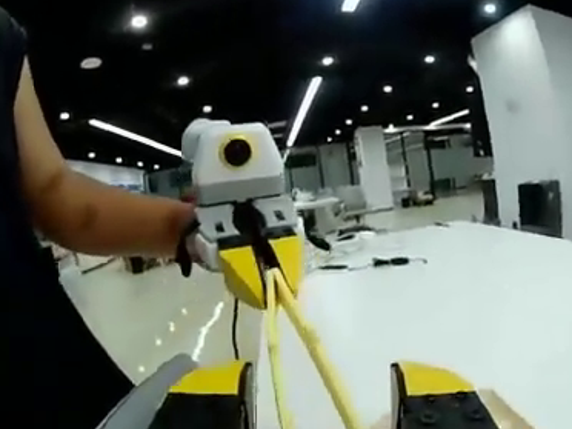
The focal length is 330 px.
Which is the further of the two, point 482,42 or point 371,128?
point 371,128

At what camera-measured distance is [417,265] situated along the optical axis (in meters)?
1.10

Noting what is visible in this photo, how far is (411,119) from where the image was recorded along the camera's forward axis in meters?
5.44

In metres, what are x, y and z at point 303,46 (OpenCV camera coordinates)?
(0.164, -1.969, 3.458)

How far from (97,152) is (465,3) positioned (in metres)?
6.35

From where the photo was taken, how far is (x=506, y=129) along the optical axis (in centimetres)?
258.4

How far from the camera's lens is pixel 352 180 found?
243.18 inches

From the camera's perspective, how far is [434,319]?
2.171ft

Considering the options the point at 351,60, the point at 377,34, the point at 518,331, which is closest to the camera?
the point at 518,331

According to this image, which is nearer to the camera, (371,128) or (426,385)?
(426,385)

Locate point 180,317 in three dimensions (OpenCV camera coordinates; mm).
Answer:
(-1188, 1125, 3352)

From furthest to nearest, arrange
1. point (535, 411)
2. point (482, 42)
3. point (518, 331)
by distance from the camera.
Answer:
point (482, 42) → point (518, 331) → point (535, 411)

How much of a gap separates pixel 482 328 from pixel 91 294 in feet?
16.97

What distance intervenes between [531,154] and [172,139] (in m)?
5.39

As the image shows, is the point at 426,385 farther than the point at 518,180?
No

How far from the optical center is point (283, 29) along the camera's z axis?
3.06 m

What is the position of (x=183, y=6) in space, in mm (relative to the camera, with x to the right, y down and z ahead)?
(-973, -1856, 2397)

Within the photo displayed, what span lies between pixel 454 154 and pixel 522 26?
151.91 inches

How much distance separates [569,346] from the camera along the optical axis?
382mm

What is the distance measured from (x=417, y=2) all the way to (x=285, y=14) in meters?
1.30

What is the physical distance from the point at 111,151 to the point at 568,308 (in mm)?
6727

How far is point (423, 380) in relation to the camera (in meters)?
0.08

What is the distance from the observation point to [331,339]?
2.227ft
